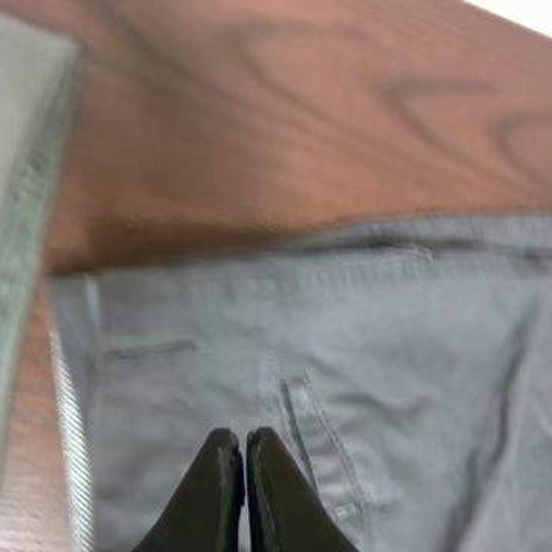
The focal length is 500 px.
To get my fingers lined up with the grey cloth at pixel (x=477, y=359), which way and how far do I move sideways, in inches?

right: 5.9 inches

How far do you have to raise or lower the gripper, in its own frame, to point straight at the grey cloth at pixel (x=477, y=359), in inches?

down: 4.6 inches

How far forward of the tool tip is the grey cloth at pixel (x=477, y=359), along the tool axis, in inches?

7.6 inches

